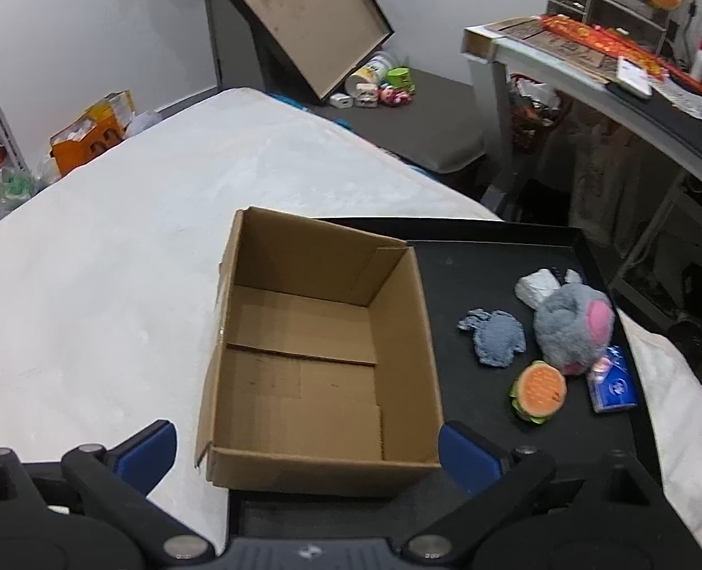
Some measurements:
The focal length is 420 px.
the spot at (506, 130) depth estimate	63.2cm.
the spot at (151, 309)-to-spot at (342, 198) depth gap	12.6cm.
Distance (the spot at (506, 130), the spot at (342, 198))	31.9cm.
the spot at (132, 101) to the spot at (455, 320) depth separation	93.6cm.
the spot at (372, 512) camera range	30.5cm.
estimated depth of the spot at (348, 202)	54.7cm.
line length the spot at (151, 309) to the spot at (132, 101)	136.1cm.
